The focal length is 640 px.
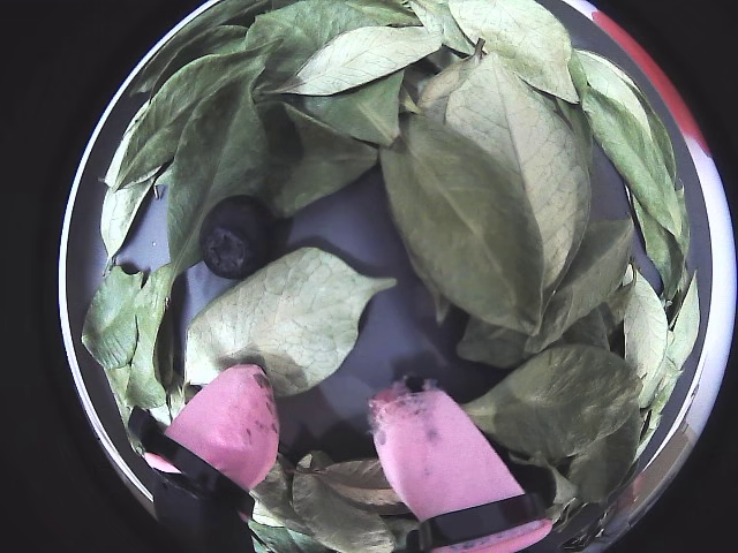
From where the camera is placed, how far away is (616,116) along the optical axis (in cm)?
12.4

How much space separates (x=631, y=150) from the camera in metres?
0.125

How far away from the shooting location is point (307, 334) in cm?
12.2

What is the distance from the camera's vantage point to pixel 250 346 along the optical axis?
12.3cm

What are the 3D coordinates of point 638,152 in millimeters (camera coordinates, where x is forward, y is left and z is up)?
(125, -47, 25)

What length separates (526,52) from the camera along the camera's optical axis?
0.400 ft

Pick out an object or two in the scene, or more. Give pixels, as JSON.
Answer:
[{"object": "leaves", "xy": [473, 220]}, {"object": "bowl", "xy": [87, 197]}]

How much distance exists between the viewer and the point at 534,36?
0.122 meters

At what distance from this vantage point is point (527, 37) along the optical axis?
0.400 ft

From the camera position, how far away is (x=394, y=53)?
0.403 feet
